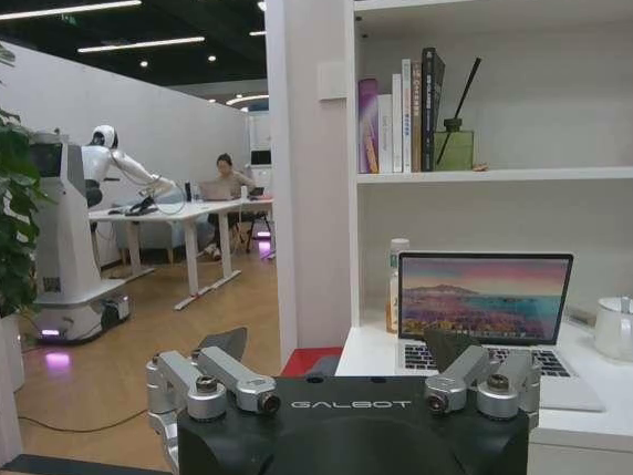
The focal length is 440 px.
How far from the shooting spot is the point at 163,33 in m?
6.349

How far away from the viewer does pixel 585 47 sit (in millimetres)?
1012

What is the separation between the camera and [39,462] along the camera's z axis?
168.8 cm

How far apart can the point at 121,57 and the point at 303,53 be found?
6632mm

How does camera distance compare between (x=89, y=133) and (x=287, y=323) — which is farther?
(x=89, y=133)

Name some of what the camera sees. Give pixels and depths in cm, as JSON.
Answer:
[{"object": "laptop", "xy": [485, 305], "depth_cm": 82.1}]

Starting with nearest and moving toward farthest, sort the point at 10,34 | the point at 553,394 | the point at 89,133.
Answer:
the point at 553,394 < the point at 89,133 < the point at 10,34

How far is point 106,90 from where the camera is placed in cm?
446.9

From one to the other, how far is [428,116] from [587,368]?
570mm

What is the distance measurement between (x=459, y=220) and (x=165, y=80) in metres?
6.695

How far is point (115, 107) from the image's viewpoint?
457.4 cm

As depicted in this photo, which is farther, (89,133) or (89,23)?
(89,23)

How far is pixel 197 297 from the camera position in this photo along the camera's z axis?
11.933 ft

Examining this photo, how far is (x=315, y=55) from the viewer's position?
1142 millimetres

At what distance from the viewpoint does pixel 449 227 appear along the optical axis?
114.6 centimetres

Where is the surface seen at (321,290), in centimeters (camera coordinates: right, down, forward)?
(1.4, 15.3, 126.3)

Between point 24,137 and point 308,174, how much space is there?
1610mm

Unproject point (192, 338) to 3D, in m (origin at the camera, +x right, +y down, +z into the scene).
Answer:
(-0.806, 0.650, 2.810)
